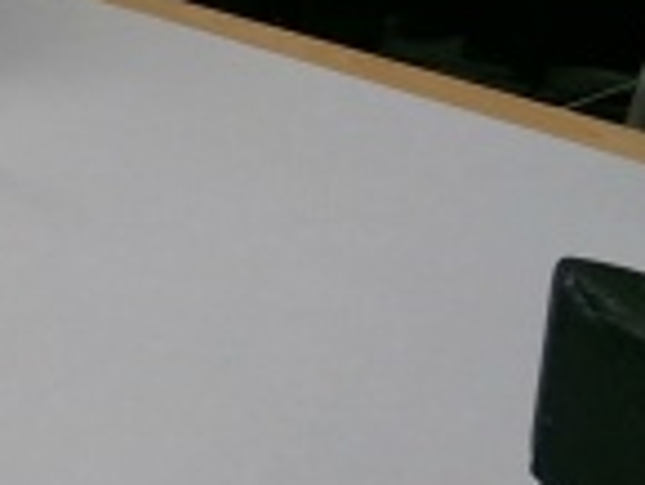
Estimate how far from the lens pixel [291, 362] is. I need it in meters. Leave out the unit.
0.296
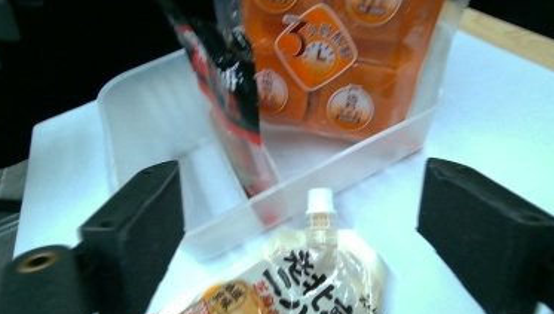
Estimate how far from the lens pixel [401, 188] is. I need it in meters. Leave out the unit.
0.247
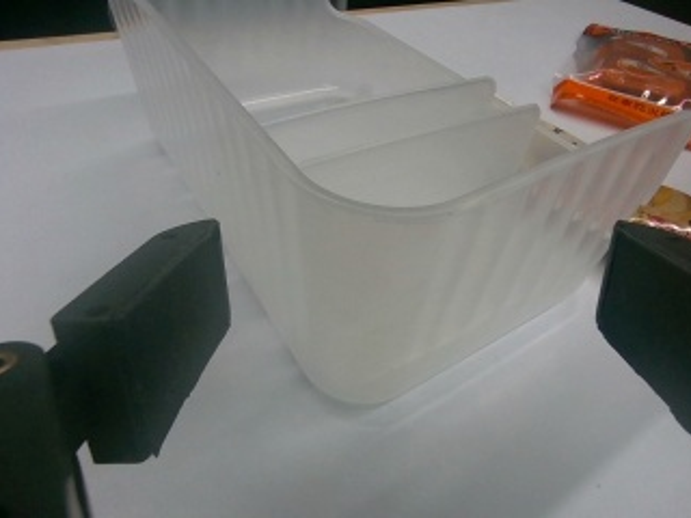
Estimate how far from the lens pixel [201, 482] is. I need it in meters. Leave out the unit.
0.139
